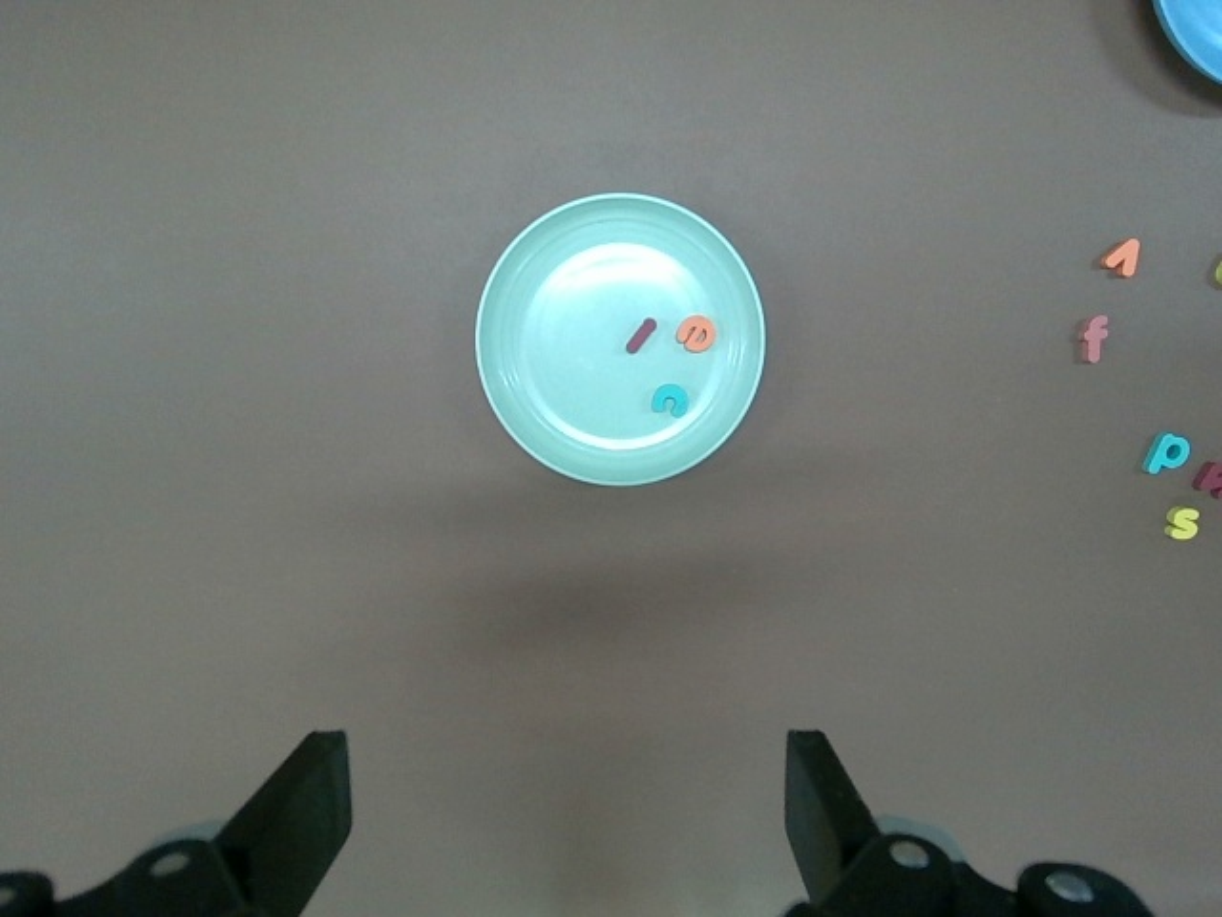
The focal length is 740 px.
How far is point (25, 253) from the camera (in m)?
0.510
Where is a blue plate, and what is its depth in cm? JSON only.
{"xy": [621, 392], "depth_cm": 53.2}
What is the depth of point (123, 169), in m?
0.501
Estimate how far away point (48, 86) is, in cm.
49.0
